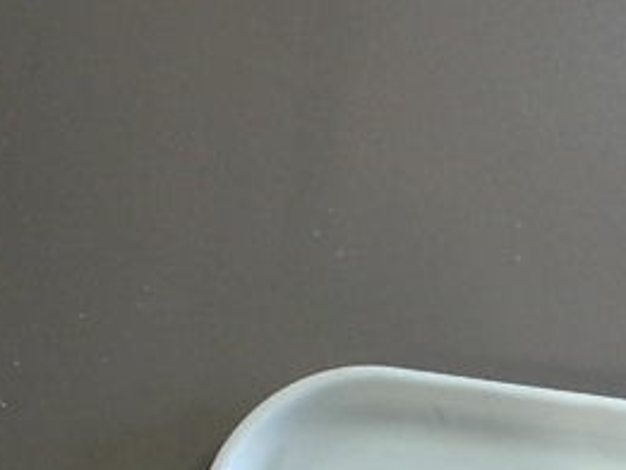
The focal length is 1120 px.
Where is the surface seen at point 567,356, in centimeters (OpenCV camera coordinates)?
(5.8, 2.7, 24.9)

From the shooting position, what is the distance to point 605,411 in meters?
0.240

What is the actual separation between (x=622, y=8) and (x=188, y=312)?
126 mm

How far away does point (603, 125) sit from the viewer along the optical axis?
0.858ft

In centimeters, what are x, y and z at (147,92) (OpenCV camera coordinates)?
(-3.6, -3.1, 25.4)

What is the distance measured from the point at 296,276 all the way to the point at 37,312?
0.179 feet

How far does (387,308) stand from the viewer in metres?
0.248

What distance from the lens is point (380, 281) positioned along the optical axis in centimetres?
24.9

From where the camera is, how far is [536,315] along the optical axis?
0.823ft

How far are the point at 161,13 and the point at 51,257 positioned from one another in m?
0.060

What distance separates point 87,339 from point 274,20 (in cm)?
8.2

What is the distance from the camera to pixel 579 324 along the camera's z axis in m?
0.251

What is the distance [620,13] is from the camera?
0.268 meters

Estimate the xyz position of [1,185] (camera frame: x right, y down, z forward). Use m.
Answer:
(-0.065, -0.010, 0.247)

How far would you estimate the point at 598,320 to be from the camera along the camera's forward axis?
0.252 meters

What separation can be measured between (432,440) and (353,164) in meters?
0.064

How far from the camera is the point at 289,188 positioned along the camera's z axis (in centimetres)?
25.2

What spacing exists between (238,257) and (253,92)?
0.038m
